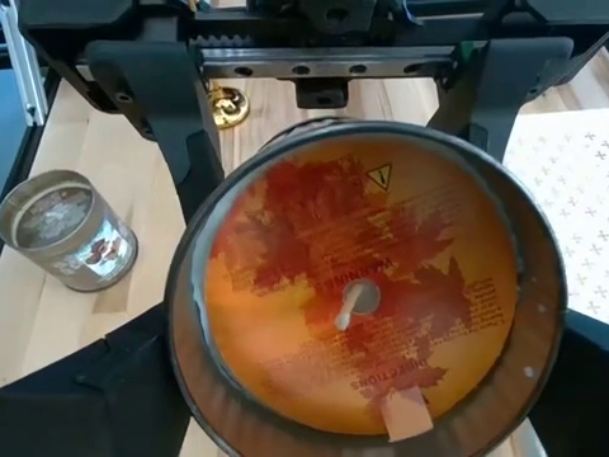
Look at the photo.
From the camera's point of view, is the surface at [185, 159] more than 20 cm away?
No.
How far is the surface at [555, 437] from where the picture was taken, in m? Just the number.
0.079
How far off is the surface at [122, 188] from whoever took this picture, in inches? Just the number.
17.7
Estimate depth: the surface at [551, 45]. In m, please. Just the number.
0.120
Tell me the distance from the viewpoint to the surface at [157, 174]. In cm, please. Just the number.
45.7
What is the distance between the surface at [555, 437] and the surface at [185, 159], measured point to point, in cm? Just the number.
11.5
